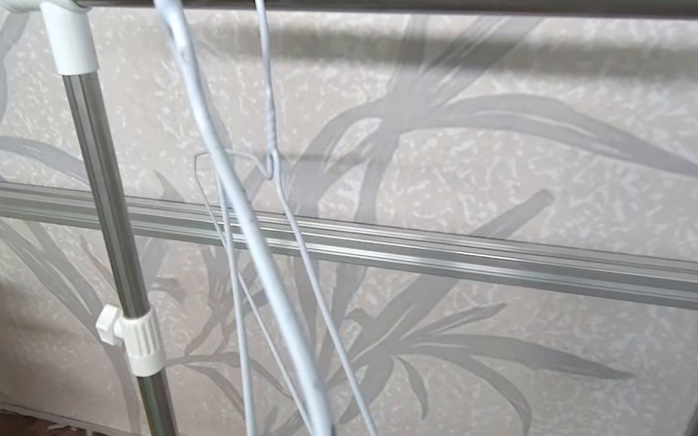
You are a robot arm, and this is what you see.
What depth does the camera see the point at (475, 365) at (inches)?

23.3

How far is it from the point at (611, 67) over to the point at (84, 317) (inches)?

28.2

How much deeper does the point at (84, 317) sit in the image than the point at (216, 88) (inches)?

7.8

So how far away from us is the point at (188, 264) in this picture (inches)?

24.2

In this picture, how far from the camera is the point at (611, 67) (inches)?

16.5

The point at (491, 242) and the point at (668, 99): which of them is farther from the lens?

point at (491, 242)

